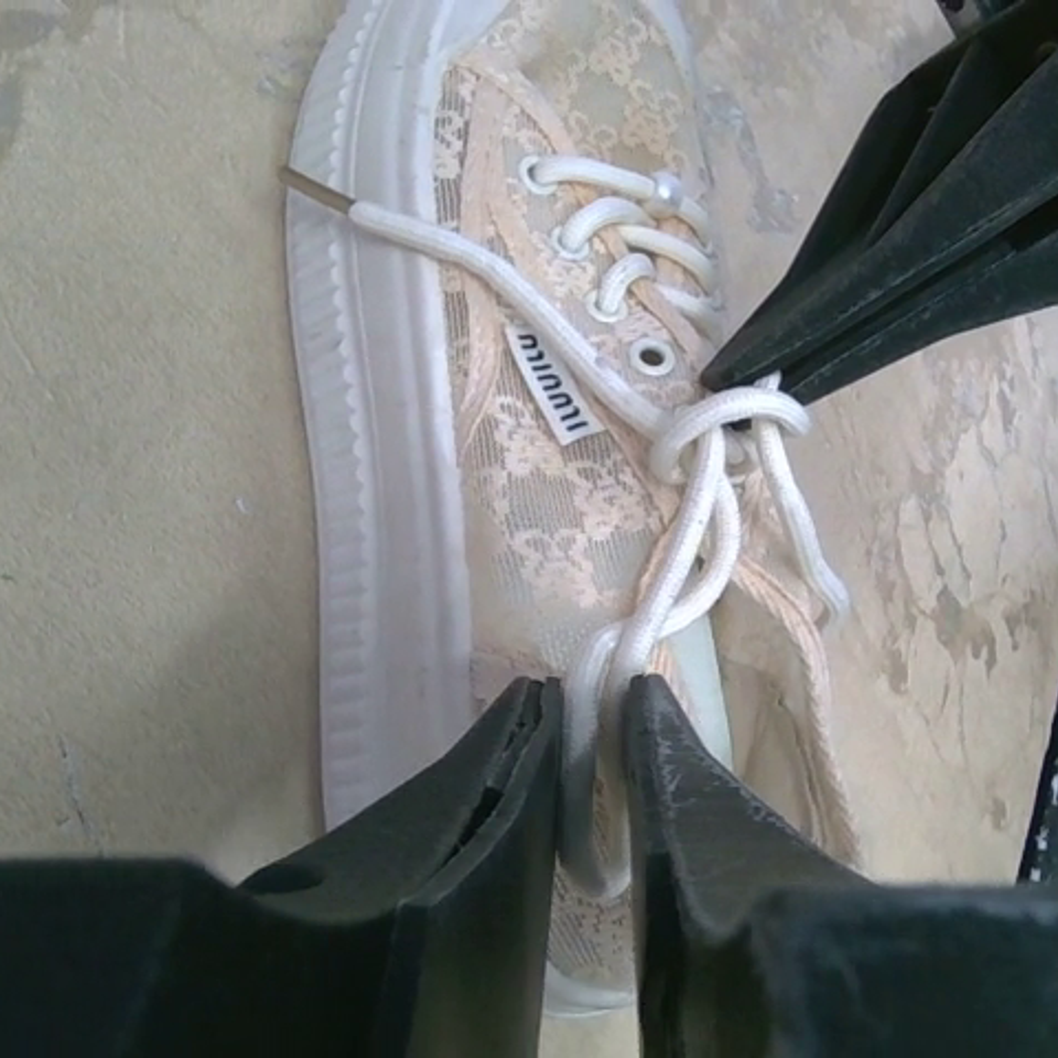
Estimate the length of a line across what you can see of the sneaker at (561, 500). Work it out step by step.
Actual span ≈ 9.4 cm
Edge pixels: (318, 516), (795, 485)
Span in the image = sqrt((795 - 318)^2 + (516 - 485)^2) = 478 px
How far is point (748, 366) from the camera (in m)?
0.171
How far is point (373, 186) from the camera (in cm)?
18.1
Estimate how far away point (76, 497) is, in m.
0.165
